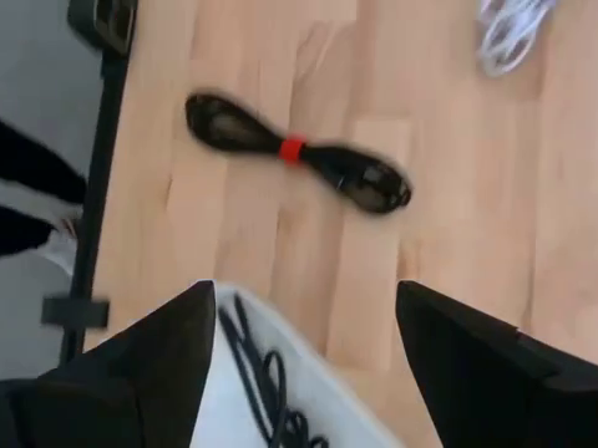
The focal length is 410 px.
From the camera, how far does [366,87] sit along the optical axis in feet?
1.052

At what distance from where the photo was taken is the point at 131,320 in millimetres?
309

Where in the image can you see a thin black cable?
(267, 381)

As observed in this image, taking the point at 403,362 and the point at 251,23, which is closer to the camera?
the point at 403,362

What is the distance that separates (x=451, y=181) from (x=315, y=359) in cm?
16.3

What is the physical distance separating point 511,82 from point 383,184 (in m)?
0.127

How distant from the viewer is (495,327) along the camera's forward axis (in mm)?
79

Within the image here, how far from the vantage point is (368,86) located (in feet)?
1.053

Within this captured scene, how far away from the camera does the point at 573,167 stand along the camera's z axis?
298 mm

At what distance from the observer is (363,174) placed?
0.970 feet

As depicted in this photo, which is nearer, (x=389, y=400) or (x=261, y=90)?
(x=389, y=400)

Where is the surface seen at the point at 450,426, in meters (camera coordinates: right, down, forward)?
(0.031, 0.041, 0.084)

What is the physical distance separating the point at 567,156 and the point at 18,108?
1.563 metres

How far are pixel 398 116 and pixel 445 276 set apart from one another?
0.125 metres

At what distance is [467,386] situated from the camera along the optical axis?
77 millimetres

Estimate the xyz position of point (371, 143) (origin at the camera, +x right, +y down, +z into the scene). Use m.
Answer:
(0.055, -0.061, 0.314)

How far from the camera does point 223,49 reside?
337 millimetres

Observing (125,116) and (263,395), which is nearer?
(263,395)
